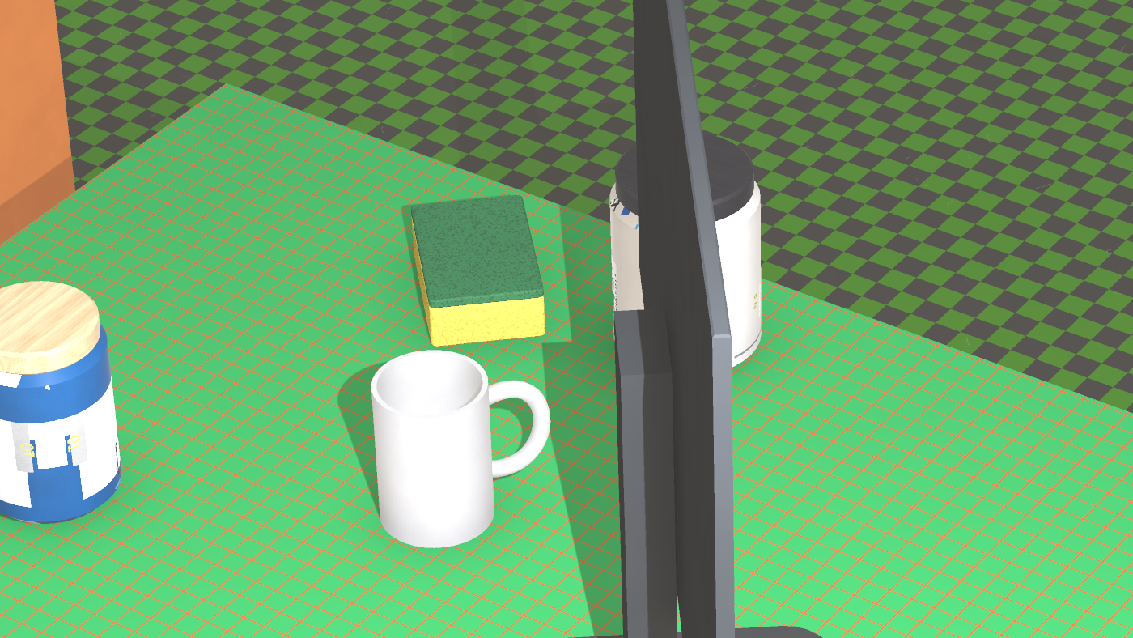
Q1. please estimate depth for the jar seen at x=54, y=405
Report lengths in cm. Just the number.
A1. 251

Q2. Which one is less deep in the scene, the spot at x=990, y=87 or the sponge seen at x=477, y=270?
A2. sponge seen at x=477, y=270

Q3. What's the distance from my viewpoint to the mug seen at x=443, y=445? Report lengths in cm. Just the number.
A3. 250

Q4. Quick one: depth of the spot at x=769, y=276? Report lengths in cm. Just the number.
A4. 407

